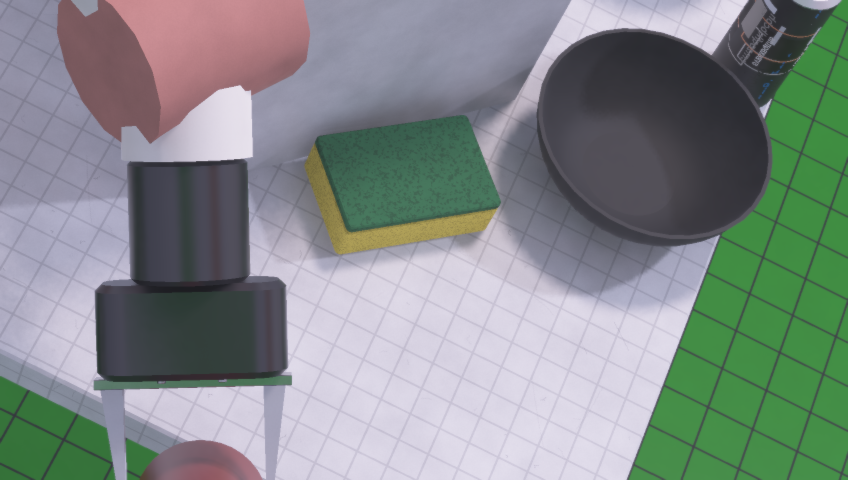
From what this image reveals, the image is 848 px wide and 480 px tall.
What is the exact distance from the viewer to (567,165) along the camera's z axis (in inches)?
71.49

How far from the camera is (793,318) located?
2.875 meters

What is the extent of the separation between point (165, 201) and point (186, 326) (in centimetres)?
7.2

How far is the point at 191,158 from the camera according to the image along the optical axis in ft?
4.743

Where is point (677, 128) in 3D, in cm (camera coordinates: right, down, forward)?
(17.8, -7.8, 185.3)

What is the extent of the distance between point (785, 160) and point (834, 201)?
72mm

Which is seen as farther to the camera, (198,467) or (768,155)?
(768,155)

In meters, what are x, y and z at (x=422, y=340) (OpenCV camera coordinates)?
(-0.001, 0.065, 1.719)

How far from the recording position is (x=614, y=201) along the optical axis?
1815mm

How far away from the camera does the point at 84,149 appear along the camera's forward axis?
1719mm

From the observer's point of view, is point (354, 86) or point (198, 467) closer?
point (198, 467)

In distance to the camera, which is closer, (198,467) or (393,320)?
(198,467)

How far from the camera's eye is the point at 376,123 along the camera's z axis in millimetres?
1771

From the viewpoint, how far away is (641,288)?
1.789 m

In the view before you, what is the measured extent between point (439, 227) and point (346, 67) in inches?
5.36

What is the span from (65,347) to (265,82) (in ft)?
0.859

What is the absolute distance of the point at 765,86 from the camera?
1865mm
